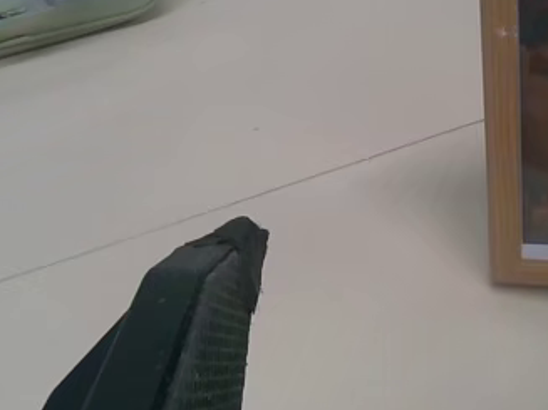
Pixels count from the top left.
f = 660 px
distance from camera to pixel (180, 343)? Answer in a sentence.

It's roughly 2.7 inches from the lens.

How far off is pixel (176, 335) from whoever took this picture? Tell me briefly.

About 2.8 inches from the camera.

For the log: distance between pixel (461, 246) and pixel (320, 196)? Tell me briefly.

Roughly 3.1 inches in a straight line.

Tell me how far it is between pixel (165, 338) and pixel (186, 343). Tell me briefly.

Somewhere around 0.1 inches.

